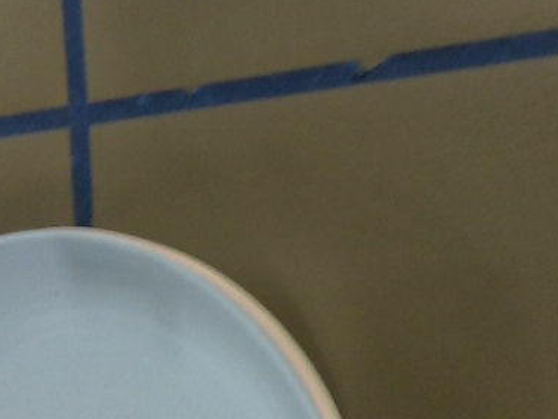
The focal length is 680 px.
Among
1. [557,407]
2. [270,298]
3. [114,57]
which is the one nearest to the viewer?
[557,407]

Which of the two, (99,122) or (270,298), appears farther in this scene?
(99,122)

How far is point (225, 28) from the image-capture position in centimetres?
28.5

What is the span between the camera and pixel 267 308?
27.4 cm

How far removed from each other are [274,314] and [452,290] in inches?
2.75

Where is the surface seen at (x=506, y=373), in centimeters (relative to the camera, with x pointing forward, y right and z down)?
(24.8, 8.3, 6.0)

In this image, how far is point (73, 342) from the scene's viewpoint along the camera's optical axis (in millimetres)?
282

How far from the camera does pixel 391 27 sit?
26.5cm

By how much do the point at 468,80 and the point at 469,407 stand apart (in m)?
0.122

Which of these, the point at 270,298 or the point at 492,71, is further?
the point at 270,298

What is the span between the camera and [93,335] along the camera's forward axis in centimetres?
27.9

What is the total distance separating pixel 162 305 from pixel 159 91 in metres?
0.091

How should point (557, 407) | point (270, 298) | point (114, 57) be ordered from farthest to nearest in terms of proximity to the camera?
point (114, 57) → point (270, 298) → point (557, 407)

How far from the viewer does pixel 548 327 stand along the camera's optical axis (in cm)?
24.5

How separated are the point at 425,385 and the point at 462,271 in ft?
0.148

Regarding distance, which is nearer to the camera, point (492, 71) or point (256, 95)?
point (492, 71)

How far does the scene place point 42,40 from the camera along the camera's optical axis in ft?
1.016

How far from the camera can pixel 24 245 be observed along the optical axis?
27.0 cm

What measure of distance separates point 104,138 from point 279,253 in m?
0.093

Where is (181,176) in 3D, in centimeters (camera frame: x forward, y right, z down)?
(28.7, -4.1, -1.4)

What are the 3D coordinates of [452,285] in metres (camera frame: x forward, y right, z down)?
(0.255, 0.065, 0.028)

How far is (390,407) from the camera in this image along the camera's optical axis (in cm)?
25.9

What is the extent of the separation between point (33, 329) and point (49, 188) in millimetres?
62
